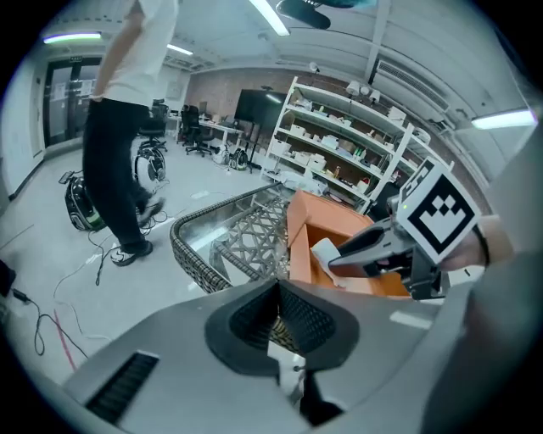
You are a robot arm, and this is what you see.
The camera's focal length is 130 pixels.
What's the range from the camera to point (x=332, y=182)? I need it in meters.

2.42 meters

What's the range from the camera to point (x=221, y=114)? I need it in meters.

2.87 meters

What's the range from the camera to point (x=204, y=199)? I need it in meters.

1.35 meters

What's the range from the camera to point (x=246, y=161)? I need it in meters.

2.52 meters

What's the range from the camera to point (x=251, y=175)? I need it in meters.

2.50 meters

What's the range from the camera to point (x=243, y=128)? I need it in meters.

2.76 meters

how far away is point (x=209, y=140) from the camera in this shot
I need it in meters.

2.54 meters

